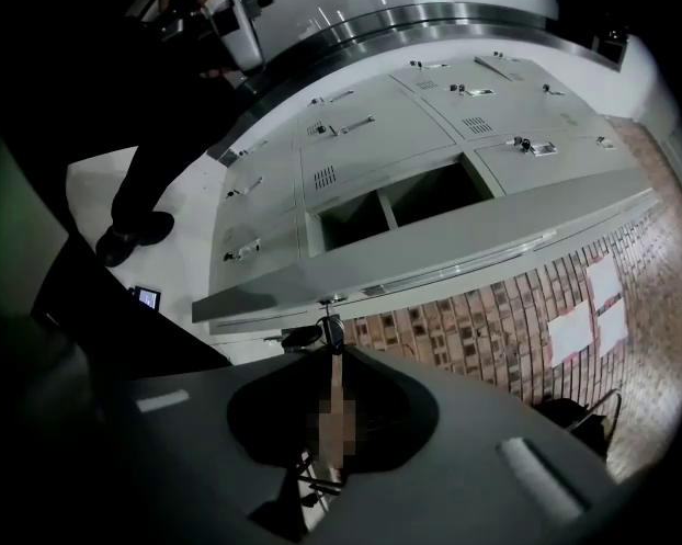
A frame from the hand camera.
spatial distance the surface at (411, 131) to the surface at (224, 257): 69.7 cm
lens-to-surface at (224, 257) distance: 51.0 cm
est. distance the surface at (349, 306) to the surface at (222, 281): 49.3 cm
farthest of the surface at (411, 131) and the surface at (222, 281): the surface at (222, 281)
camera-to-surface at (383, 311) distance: 30.1 cm
